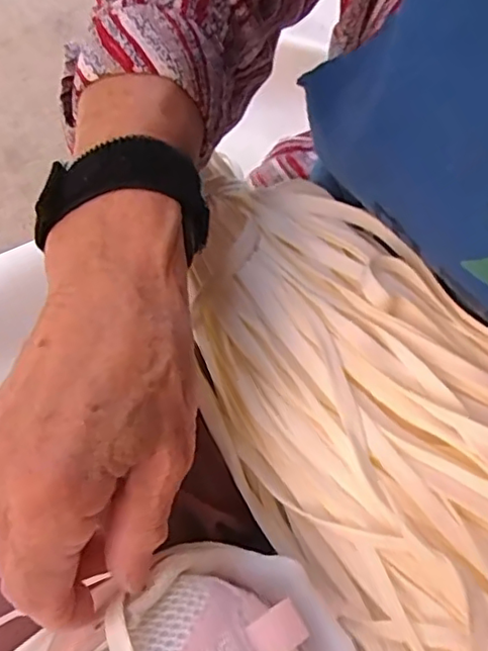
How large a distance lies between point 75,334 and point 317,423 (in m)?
0.13

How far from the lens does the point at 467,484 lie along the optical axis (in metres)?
0.26

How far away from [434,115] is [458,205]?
0.03 metres

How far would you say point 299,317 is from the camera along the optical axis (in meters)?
0.28

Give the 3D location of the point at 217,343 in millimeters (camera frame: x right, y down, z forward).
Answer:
(-13, 9, 287)

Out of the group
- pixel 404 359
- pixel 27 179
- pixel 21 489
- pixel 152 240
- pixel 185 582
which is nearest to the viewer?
pixel 21 489

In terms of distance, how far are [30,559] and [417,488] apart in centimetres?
15.9

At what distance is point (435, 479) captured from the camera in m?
0.26

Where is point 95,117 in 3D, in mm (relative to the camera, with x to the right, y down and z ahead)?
(-55, -76, 226)

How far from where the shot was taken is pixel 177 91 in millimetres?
226

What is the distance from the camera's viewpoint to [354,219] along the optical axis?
11.91 inches

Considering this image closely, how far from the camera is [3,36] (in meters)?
1.03

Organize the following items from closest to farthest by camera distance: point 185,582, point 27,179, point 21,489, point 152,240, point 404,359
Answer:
1. point 21,489
2. point 152,240
3. point 185,582
4. point 404,359
5. point 27,179

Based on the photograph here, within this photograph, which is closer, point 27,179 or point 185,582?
point 185,582

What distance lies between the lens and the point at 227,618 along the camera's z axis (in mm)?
224

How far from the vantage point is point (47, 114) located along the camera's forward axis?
3.015 feet

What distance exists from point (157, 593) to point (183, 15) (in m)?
0.22

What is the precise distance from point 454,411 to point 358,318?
0.06 meters

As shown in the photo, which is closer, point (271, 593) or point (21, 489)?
point (21, 489)

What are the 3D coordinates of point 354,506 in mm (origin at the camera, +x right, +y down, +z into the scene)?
(46, 78, 266)

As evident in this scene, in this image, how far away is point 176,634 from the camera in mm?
219

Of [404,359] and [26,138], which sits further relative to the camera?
[26,138]

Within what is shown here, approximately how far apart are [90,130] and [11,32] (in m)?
0.98
